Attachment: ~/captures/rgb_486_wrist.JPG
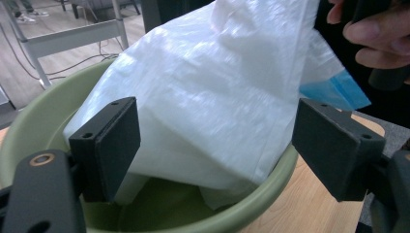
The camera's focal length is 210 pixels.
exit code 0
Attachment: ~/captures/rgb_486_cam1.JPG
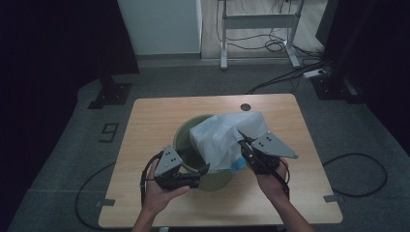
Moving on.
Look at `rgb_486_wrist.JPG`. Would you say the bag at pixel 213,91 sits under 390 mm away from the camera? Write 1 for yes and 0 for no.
1
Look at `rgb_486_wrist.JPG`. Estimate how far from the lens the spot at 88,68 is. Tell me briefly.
Close to 216 mm.
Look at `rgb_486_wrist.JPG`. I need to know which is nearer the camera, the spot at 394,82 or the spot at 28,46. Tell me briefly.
The spot at 394,82 is closer.
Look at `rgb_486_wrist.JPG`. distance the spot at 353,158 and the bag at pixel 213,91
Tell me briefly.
101 mm or so.
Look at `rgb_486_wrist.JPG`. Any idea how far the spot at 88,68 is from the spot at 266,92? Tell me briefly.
Somewhere around 180 mm.
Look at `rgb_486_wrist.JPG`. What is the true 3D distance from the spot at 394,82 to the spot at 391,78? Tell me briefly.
Best guess: 5 mm.
